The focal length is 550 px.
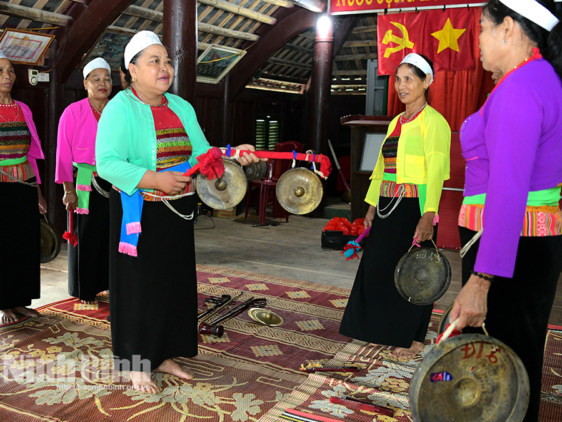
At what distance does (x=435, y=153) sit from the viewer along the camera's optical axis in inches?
115

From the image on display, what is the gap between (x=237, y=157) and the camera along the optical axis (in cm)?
267

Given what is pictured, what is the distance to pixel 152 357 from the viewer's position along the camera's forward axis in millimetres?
2680

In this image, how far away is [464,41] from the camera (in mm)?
6331

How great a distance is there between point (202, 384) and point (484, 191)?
5.91 ft

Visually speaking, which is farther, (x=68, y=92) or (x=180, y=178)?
(x=68, y=92)

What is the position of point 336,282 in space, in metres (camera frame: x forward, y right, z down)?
(4.95, 0.50, 0.64)

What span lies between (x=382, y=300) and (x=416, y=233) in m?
0.45

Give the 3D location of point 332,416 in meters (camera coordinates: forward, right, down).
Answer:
(2.51, 0.23, 0.94)

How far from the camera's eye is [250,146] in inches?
110

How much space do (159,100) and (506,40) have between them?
1.64 metres

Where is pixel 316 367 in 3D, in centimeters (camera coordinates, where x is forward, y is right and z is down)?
(299, 19, 85)

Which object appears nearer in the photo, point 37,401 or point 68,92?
point 37,401

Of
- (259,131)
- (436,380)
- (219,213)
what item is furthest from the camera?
(259,131)

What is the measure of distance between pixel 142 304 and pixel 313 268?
295cm

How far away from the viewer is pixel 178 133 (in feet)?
8.59

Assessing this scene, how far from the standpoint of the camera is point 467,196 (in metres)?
1.67

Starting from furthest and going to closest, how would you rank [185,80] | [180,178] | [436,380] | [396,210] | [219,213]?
[219,213], [185,80], [396,210], [180,178], [436,380]

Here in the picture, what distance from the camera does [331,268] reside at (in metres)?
5.43

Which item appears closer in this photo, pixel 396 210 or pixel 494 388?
pixel 494 388

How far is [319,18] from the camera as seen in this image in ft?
27.0

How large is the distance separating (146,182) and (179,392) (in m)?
1.06

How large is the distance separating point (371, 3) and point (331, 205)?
3.81m
